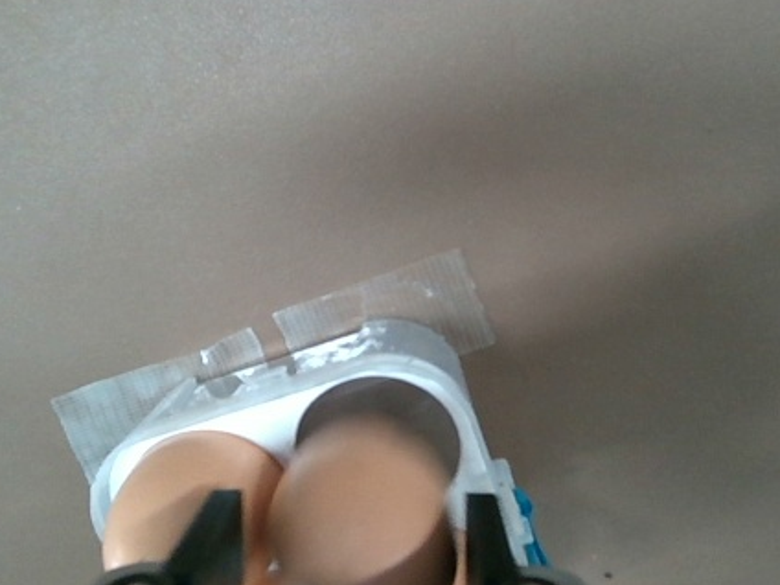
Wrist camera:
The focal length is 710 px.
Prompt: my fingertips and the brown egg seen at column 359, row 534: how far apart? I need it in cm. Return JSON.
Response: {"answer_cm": 1.4}

